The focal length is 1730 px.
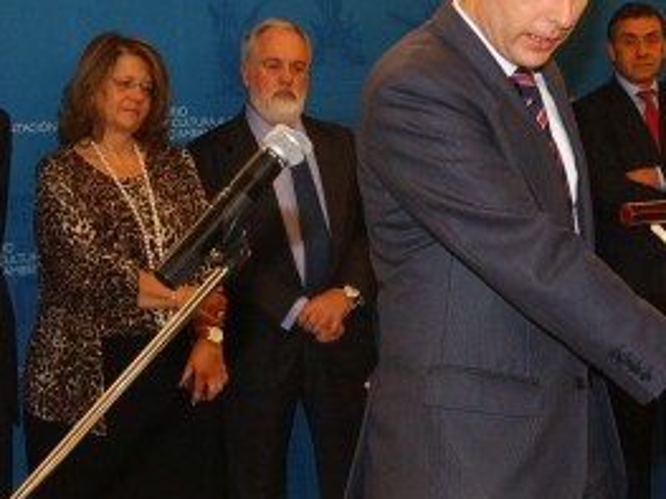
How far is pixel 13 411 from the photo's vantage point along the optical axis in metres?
4.40

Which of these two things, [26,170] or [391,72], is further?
[26,170]

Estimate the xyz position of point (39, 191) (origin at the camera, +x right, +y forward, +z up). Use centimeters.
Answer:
(-74, 444, 15)

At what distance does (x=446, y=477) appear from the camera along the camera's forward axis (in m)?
2.31

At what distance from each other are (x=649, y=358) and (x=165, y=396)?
8.48ft

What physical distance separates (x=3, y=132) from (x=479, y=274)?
2.47 meters

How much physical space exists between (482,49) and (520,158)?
160 mm

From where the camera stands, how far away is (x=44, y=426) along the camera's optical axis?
14.4 ft

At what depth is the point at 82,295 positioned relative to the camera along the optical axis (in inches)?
172

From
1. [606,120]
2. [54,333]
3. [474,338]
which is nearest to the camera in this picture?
[474,338]

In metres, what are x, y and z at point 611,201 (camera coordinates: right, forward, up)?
(0.87, 5.33, 0.15)

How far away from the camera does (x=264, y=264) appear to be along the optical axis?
4.79 meters

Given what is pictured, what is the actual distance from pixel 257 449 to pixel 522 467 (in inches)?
97.8

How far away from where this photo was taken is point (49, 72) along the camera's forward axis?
4.67 m

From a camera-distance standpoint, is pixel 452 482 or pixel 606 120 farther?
pixel 606 120

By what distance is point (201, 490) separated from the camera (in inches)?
179

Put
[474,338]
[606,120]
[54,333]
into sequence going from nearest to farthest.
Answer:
[474,338], [54,333], [606,120]

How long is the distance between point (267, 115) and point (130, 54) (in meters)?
0.44

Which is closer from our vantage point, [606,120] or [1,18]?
[1,18]

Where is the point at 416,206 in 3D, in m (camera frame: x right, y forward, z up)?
(0.11, 2.27, 0.06)

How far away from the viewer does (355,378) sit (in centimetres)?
485

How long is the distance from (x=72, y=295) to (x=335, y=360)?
2.66 feet

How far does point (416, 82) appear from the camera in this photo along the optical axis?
7.49ft
